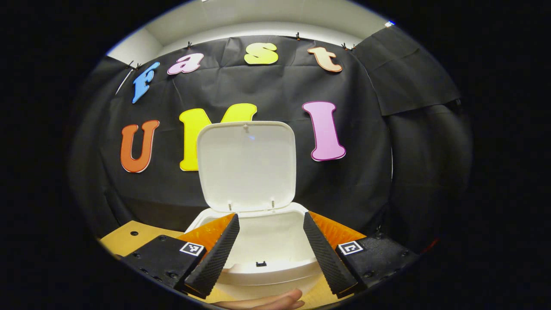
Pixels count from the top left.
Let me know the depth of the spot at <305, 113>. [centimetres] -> 56.5
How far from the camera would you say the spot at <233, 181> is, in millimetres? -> 249
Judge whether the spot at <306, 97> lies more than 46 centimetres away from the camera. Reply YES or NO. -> YES.
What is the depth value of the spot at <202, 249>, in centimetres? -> 6.1
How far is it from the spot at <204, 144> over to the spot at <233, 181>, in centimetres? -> 9.8
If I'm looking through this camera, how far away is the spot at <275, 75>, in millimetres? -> 577
